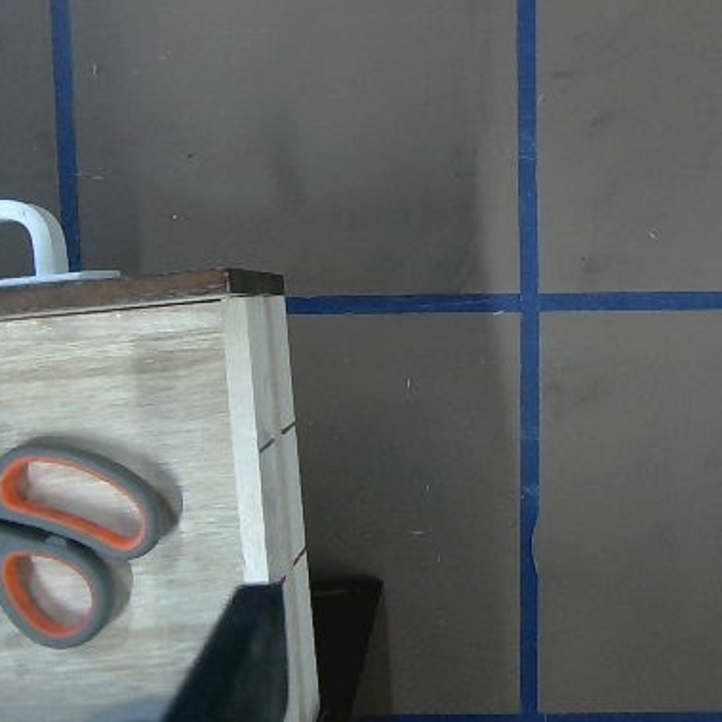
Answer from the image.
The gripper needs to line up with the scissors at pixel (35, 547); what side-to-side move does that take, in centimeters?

left by 19.4 cm

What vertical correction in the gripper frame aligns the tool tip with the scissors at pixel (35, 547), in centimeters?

down by 7.2 cm

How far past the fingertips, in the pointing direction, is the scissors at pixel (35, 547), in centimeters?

approx. 18.6 cm

